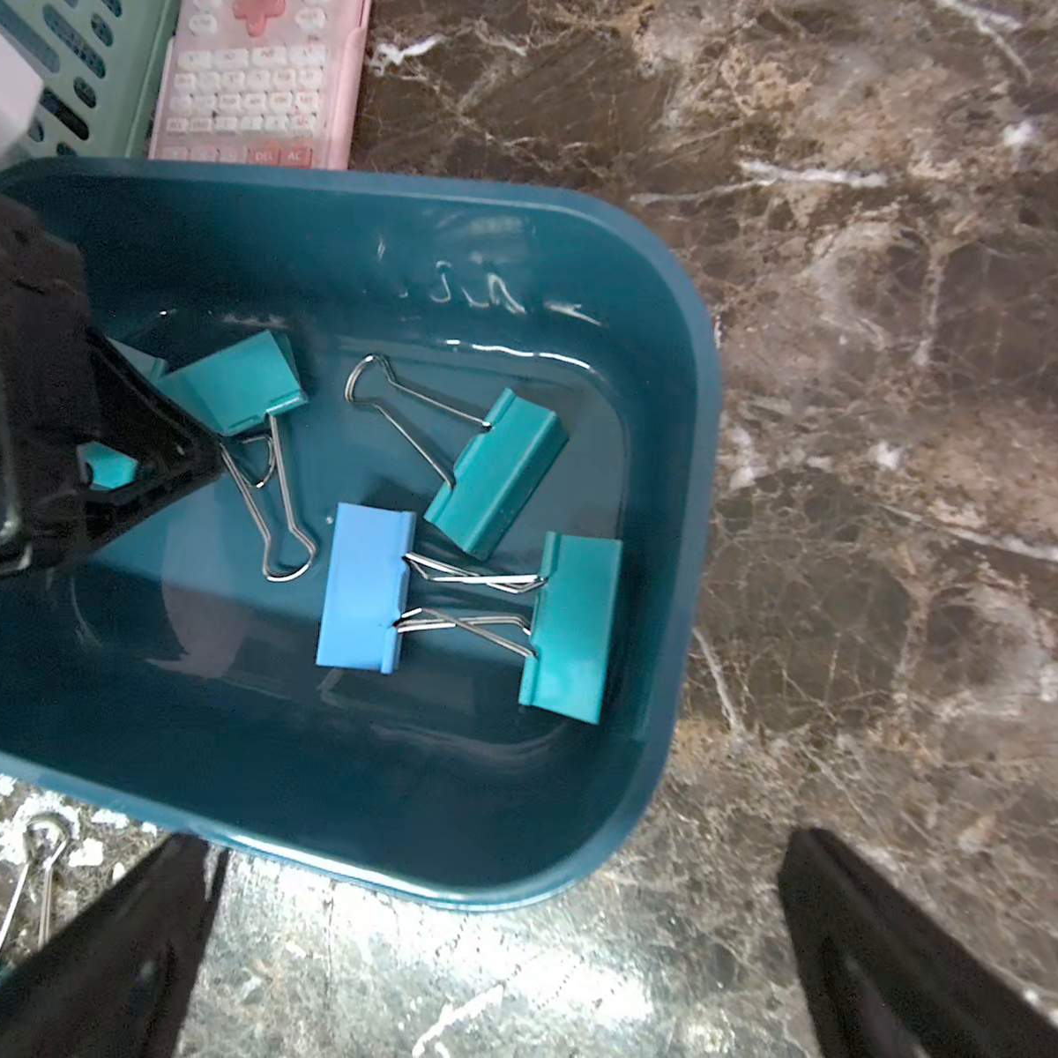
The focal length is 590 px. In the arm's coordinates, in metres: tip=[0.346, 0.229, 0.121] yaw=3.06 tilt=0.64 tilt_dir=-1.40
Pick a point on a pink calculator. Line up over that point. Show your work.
Pink calculator: pixel (258, 83)
Where the gripper would land: (549, 749)
Error right in the image ≈ -0.107 m
Error up in the image ≈ 0.226 m
Image right, in the arm's axes = (cos(yaw), sin(yaw)) = (cos(3.06), sin(3.06)) = (-0.997, 0.082)
Image up, in the arm's axes = (-sin(yaw), cos(yaw)) = (-0.082, -0.997)
Move = error right · image right + error up · image up = -0.107 · (-0.997, 0.082) + 0.226 · (-0.082, -0.997) = (0.088, -0.234) m
Target = tip + move = (0.346, 0.229) + (0.088, -0.234) = (0.434, -0.005) m
Distance to move = √(0.088² + (-0.234)²) = 0.250 m
Lined up before the move (within 0.02 m)? 0.250 ≥ 0.02, so no
